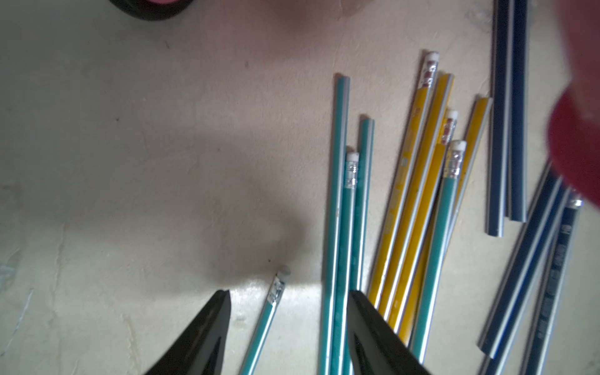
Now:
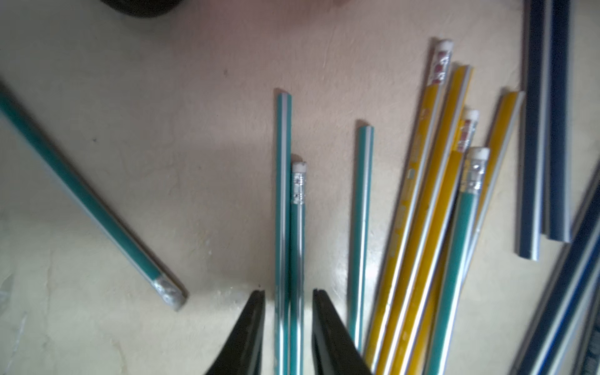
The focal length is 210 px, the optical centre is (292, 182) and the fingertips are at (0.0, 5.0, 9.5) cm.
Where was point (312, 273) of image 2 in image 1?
[317, 249]
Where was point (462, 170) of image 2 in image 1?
[445, 159]
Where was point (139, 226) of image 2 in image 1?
[156, 204]
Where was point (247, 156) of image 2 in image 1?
[263, 141]
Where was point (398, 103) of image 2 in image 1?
[394, 102]
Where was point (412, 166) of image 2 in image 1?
[405, 156]
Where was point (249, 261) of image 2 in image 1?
[261, 237]
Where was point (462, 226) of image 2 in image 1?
[444, 206]
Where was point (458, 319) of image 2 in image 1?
[440, 289]
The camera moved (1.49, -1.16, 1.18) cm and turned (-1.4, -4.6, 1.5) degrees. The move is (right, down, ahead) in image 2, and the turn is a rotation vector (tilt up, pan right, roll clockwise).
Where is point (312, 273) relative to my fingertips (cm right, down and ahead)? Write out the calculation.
Match in image 1: (317, 249)
Lens distortion: small
Without the rotation = (317, 249) rotated by (1.4, 4.6, -1.5) degrees = (336, 243)
Disparity in y = 243 - 273 = -30 px
Pixels from centre = 243 - 182 = 61 px
Depth = (focal length * move down - pixels from centre * move ahead) / disparity = (210 * (-1.16) - 61 * 1.18) / (-30) = (-243.6 - 71.98) / (-30) = -315.58 / (-30) = 10.5 cm
Right of the camera ~ 1.0 cm
Down from the camera ~ 4.3 cm
From the fingertips = (right, down, depth) - fingertips = (1.0, 4.3, 10.5) - (0.0, 5.0, 9.5) = (1.0, -0.7, 1.0) cm
Between the fingers? maybe
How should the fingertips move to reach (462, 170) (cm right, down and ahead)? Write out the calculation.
Match in image 1: (445, 159)
Lens distortion: small
Without the rotation = (445, 159) rotated by (1.4, 4.6, -1.5) degrees = (472, 148)
Disparity in y = 148 - 170 = -22 px
Pixels from centre = 148 - 182 = -34 px
Depth = (focal length * move down - pixels from centre * move ahead) / disparity = (210 * (-1.16) - (-34) * 1.18) / (-22) = (-243.6 - (-40.12)) / (-22) = -203.48 / (-22) = 9.2 cm
Right of the camera = (x - centre x) * depth / focal length = (462 - 292) * 9.2 / 210 = 7.4 cm
Down from the camera = (y - centre y) * depth / focal length = (170 - 182) * 9.2 / 210 = -0.5 cm
From the fingertips = (right, down, depth) - fingertips = (7.4, -0.5, 9.2) - (0.0, 5.0, 9.5) = (7.4, -5.5, -0.3) cm
Between the fingers? no
